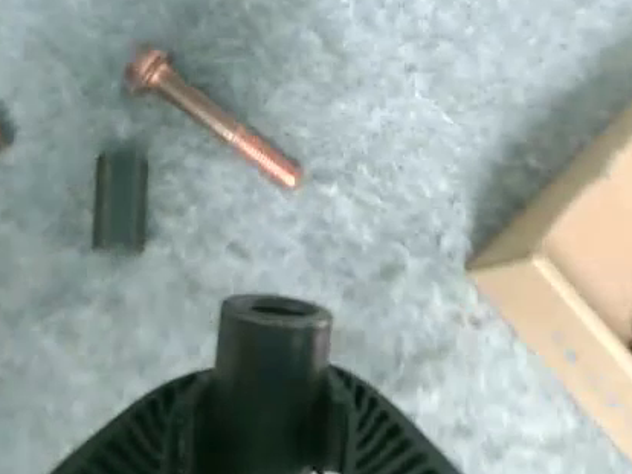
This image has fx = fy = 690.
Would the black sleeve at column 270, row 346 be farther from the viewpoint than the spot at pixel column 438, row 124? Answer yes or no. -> No
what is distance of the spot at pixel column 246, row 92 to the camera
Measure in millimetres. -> 261 millimetres
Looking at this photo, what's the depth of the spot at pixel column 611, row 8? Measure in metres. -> 0.308 metres
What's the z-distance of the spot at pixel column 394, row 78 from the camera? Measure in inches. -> 10.9 inches
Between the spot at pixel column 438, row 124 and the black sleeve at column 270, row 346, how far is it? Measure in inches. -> 7.4 inches
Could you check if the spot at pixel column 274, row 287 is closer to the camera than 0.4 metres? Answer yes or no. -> Yes
